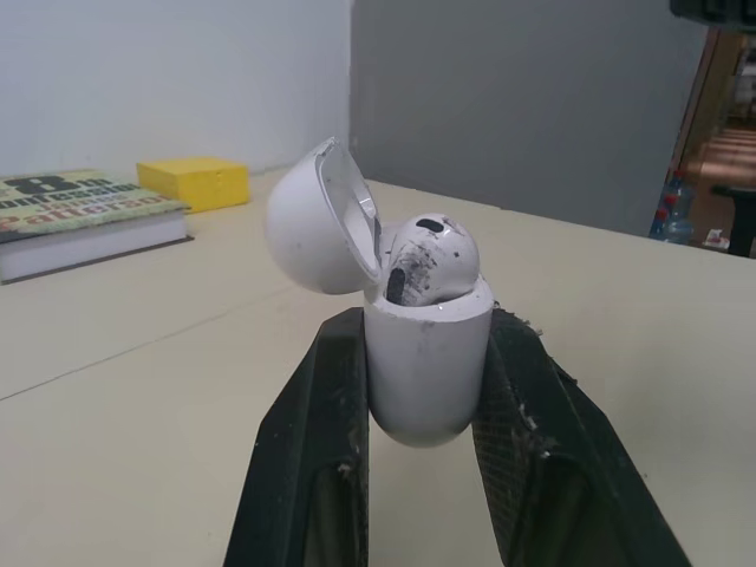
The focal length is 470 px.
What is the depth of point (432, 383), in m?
0.070
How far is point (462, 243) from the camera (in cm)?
6.9
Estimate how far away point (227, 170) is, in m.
0.605
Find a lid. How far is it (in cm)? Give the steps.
Pixel: (321, 221)
Opposite edges: (293, 168), (354, 290)
Apparent size = √((354 - 293)² + (290 - 168)²) = 136 px
Physical size ≈ 2.1 cm
Depth = focal length · physical size / apparent size = 470 · 2.1 / 136 = 7.3 cm
